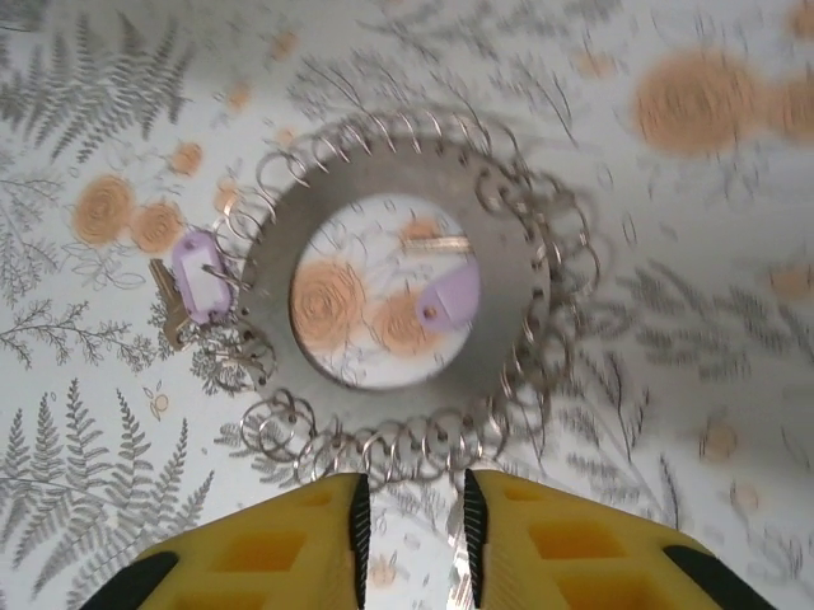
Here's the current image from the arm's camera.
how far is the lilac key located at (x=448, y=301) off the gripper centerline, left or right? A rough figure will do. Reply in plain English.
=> Something like 15 mm to the right.
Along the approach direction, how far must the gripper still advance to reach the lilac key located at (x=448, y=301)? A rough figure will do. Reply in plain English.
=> 117 mm more.
